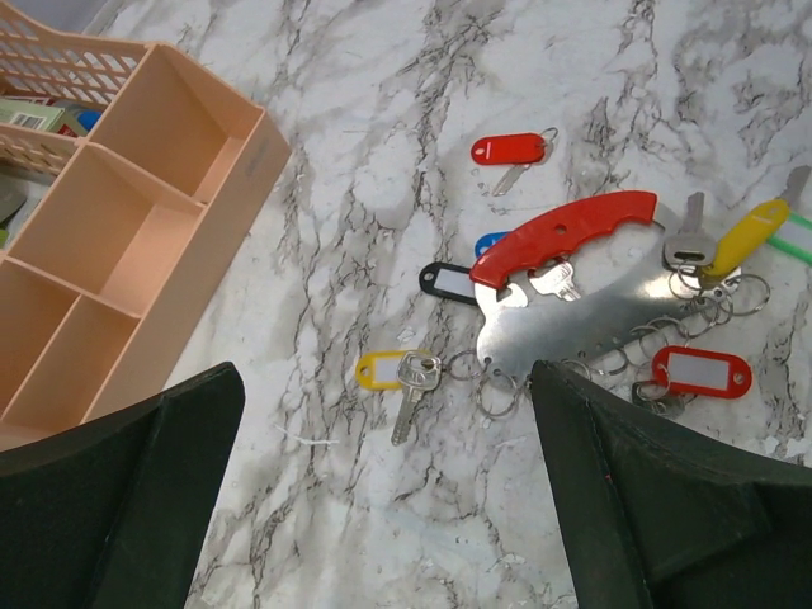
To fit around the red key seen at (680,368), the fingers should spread 2.2 centimetres.
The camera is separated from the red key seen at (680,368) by 24.8 centimetres.
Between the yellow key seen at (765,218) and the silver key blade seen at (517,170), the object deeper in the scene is the silver key blade.
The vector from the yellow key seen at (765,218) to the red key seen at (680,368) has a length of 8.9 centimetres.
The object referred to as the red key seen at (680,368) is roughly 4.8 centimetres long.
